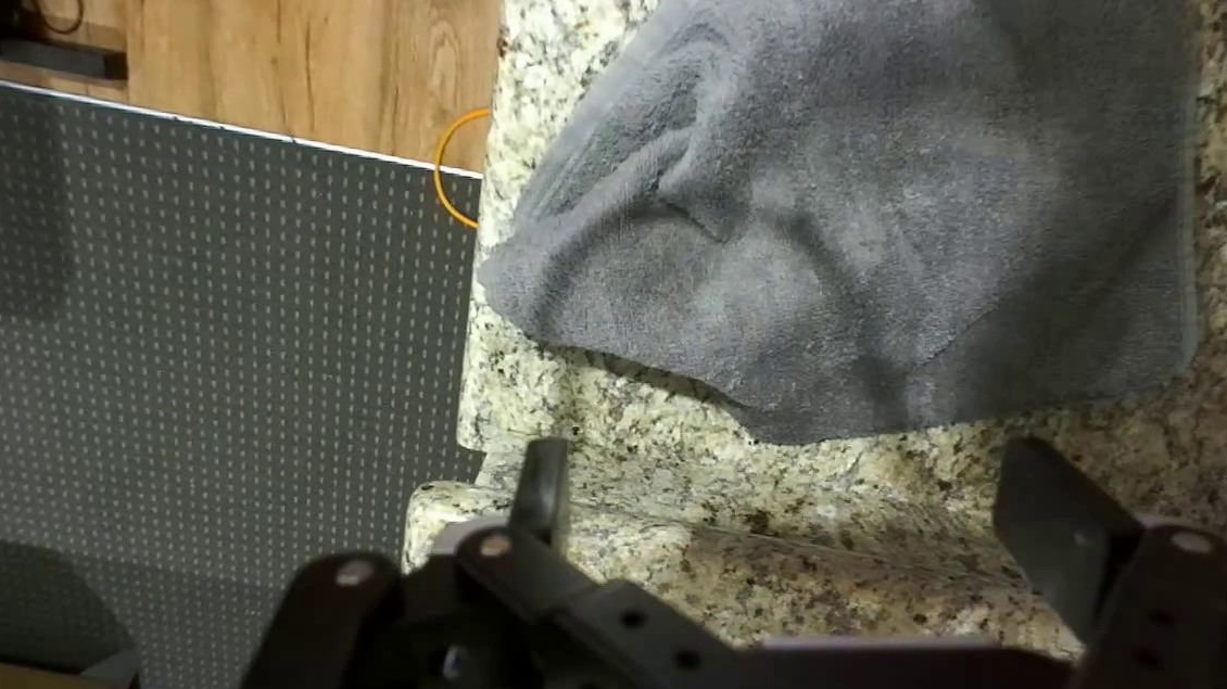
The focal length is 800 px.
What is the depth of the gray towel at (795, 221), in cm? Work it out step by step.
Actual size ≈ 38.2 cm
Edge pixels: (515, 221), (1191, 221)
Size in pixels = 1191 − 515 = 676 px
Distance = focal length × actual size ÷ size in pixels = 800 × 38.2 ÷ 676 = 45.2 cm
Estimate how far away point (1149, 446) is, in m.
0.515
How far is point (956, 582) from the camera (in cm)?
44.5
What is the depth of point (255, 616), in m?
1.673
